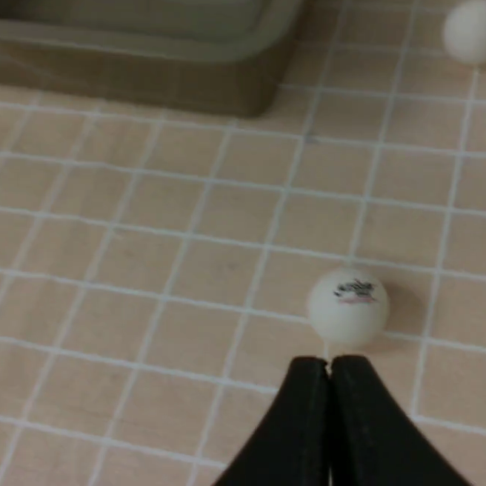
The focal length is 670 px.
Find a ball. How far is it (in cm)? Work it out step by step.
Location: (347, 295)
Opposite edges: (308, 299), (388, 315)
Apparent size = sqrt((388 - 308)**2 + (315 - 299)**2) = 82 px
Actual size ~ 3.8 cm
Depth = focal length * actual size / apparent size = 670 * 3.8 / 82 = 31.0 cm
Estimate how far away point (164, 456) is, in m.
0.324
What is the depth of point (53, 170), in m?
0.423
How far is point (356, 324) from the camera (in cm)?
31.0
